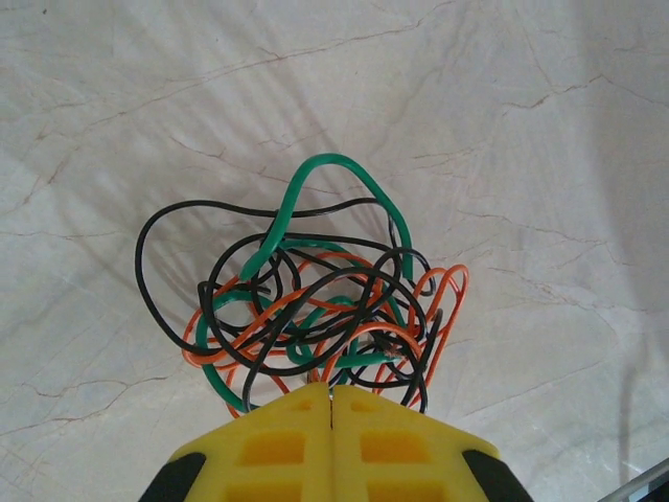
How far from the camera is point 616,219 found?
223 millimetres

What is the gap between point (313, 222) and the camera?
151mm

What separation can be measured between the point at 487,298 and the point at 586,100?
112 mm

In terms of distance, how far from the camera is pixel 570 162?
0.665ft

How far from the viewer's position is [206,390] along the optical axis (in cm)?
14.2

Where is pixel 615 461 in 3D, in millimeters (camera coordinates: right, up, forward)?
(177, -129, 250)

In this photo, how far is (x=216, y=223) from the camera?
0.449 ft

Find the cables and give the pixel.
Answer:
(308, 303)

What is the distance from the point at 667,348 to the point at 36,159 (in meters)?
0.343

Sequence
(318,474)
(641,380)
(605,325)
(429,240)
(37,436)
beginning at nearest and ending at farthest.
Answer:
(318,474) < (37,436) < (429,240) < (605,325) < (641,380)

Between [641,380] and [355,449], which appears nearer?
[355,449]

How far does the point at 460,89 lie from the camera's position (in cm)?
17.0

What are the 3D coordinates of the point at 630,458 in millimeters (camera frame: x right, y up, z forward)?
(191, -130, 257)

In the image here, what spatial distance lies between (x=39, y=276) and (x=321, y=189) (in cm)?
9.3

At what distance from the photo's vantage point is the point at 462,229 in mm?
180

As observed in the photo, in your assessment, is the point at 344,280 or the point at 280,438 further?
the point at 344,280

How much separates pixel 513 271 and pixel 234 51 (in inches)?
6.06

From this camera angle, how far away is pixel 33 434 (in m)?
0.122
